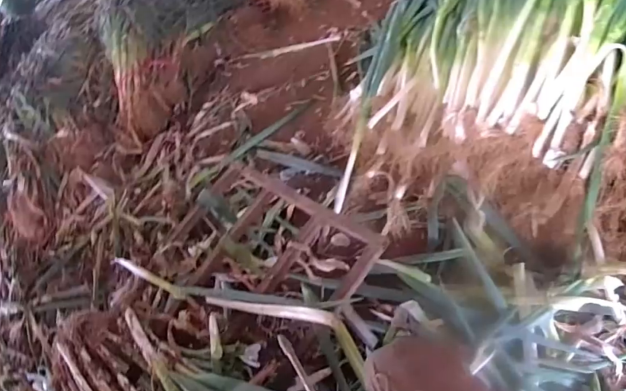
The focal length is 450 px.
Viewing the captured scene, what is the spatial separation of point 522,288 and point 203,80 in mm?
1846

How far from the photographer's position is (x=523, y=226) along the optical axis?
1029mm

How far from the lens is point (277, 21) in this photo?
90.61 inches

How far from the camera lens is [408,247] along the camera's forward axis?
1.277 metres

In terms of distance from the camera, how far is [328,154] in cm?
160.9

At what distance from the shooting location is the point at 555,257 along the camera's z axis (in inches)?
38.87

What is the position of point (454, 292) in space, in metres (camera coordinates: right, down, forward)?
(0.341, 0.242, 1.051)

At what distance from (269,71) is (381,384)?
175.9 centimetres

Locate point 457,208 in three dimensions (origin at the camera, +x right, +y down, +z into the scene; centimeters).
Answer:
(39.4, 3.8, 118.3)

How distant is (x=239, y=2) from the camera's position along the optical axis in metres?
2.608

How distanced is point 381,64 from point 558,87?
2.159 ft

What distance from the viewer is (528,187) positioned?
0.998 meters

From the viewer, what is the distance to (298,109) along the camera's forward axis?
1820 mm

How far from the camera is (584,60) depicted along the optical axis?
89.9 cm

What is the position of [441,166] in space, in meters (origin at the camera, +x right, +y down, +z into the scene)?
(0.356, -0.082, 1.206)
